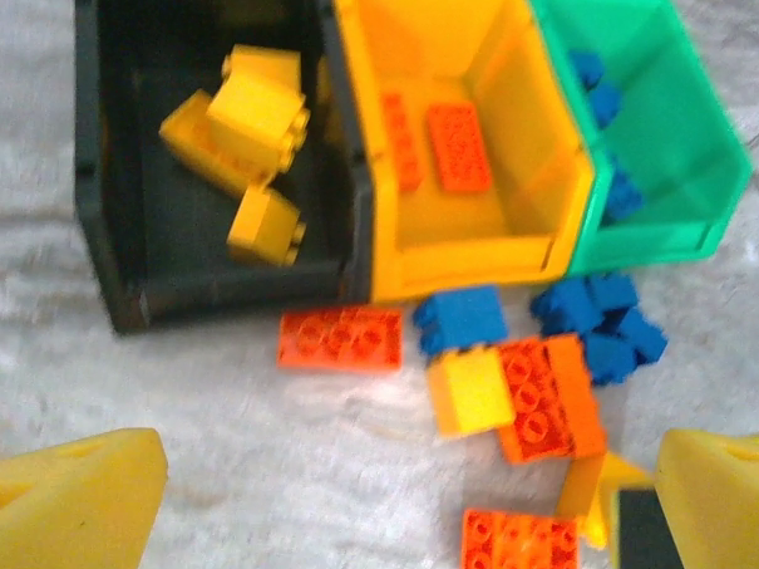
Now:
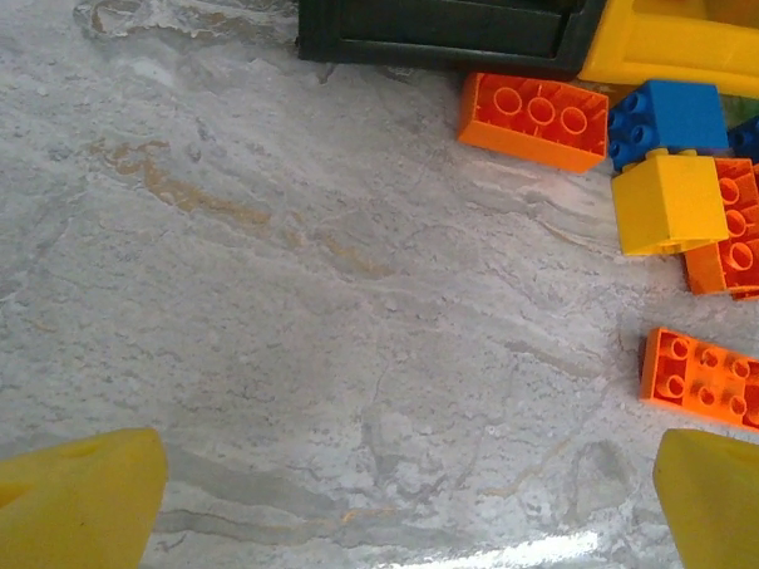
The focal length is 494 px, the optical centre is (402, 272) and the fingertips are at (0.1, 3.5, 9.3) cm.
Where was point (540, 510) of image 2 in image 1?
out of view
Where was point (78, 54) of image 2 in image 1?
out of view
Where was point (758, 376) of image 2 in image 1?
[559, 537]
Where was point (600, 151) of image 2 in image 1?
[397, 359]
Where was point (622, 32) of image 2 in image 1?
[395, 267]
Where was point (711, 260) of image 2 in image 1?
[510, 436]
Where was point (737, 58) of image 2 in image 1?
[505, 261]
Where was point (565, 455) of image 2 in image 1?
out of view
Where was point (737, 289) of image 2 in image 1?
[536, 457]
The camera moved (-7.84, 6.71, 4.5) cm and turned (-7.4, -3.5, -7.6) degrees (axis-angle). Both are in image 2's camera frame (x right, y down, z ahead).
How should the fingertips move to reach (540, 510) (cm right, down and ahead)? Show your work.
Same point in image 1: out of view, so can't triangulate
Estimated depth ≈ 20.2 cm
Right of the camera = (x − centre x) × depth / focal length = (540 − 402) × 20.2 / 494 = 5.6 cm
Down from the camera = (y − centre y) × depth / focal length = (510 − 272) × 20.2 / 494 = 9.7 cm
Offset = (right, down, depth) − fingertips = (5.6, 9.7, 20.2) − (0.1, 3.5, 9.3) = (5.5, 6.2, 10.9) cm
Between the fingers? no
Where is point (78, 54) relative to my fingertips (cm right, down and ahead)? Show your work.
Same point in image 1: out of view, so can't triangulate
Estimated depth ≈ 19.1 cm
Right of the camera ≈ -12.7 cm
Down from the camera ≈ -8.5 cm
Offset = (right, down, depth) − fingertips = (-12.7, -8.5, 19.1) − (0.1, 3.5, 9.3) = (-12.8, -12.0, 9.8) cm
Between the fingers? no
